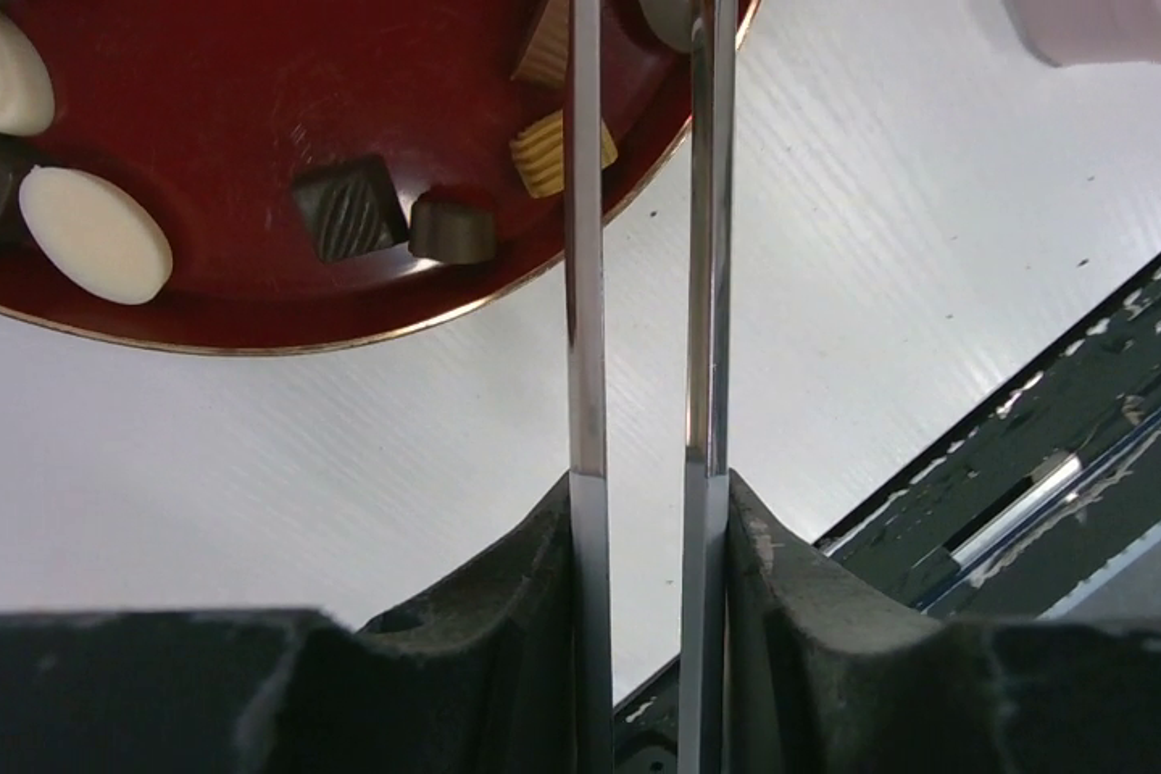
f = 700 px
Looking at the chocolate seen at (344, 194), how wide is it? Roughly 3 cm
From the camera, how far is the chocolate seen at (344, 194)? Roughly 20 cm
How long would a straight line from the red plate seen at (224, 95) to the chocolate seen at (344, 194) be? Roughly 4 cm
